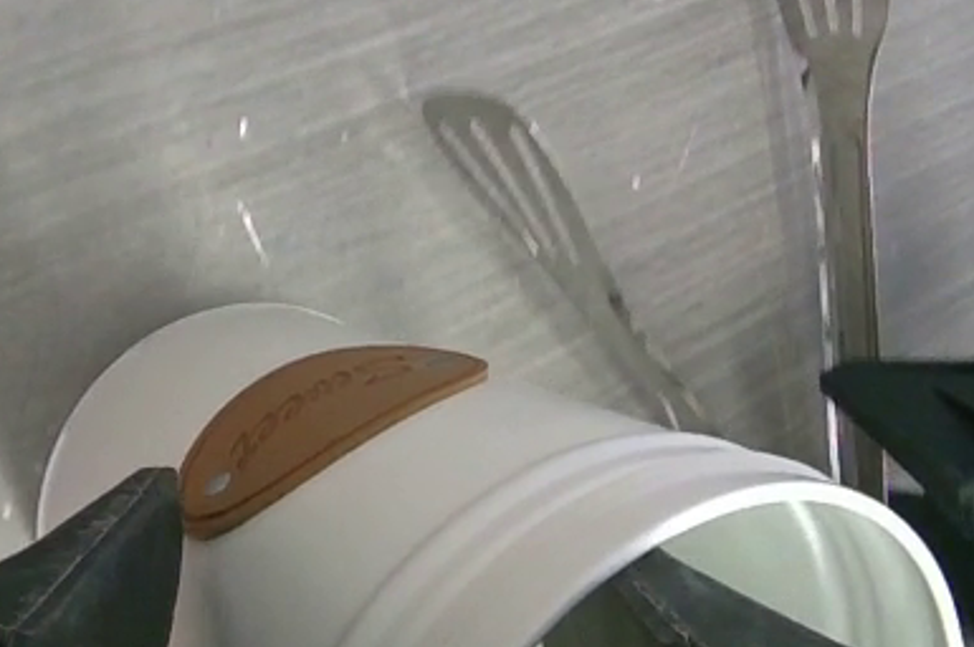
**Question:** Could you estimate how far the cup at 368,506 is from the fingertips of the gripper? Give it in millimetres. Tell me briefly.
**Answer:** Estimated at 27mm.

